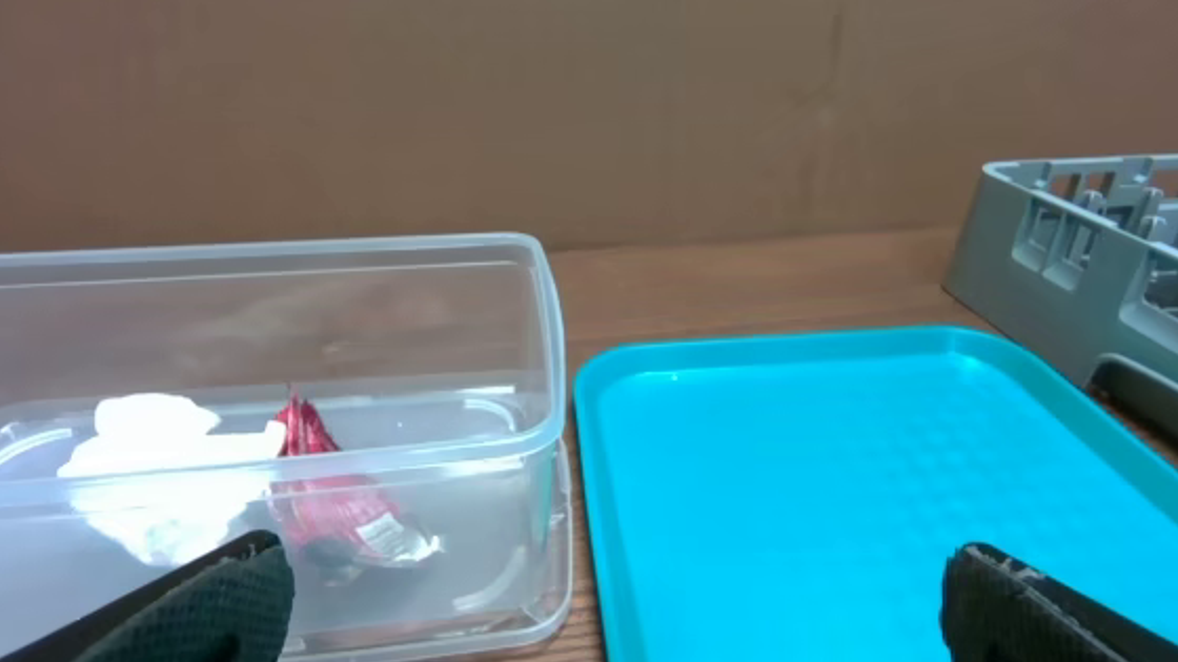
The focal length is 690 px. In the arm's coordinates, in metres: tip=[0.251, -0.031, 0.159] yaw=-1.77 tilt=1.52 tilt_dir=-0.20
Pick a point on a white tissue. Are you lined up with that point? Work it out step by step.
White tissue: pixel (167, 515)
Going straight down, the gripper lands: below the picture
Error right in the picture ≈ -0.141 m
Error up in the picture ≈ 0.091 m
Picture right, in the arm's axes = (cos(yaw), sin(yaw)) = (cos(-1.77), sin(-1.77)) = (-0.198, -0.980)
Picture up, in the arm's axes = (-sin(yaw), cos(yaw)) = (0.980, -0.198)
Move = error right × picture right + error up × picture up = -0.141 × (-0.198, -0.980) + 0.091 × (0.980, -0.198) = (0.117, 0.120) m
Target = tip + move = (0.251, -0.031) + (0.117, 0.120) = (0.368, 0.089) m
Length of the move = √(0.117² + 0.120²) = 0.168 m
Lined up (within 0.02 m)? 0.168 ≥ 0.02, so no
